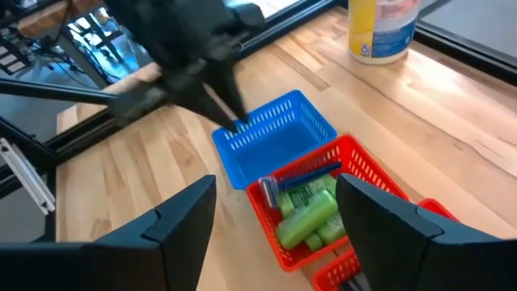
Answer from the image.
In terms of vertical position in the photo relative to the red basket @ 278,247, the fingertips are further up.
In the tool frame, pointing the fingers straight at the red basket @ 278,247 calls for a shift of 0.5 inches to the right and 5.9 inches down.
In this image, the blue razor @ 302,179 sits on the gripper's right.
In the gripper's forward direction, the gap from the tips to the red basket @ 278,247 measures 5.2 inches.
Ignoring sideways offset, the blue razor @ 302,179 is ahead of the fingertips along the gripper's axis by 8.4 inches.
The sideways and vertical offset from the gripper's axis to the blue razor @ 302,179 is 1.9 inches to the right and 4.3 inches down.
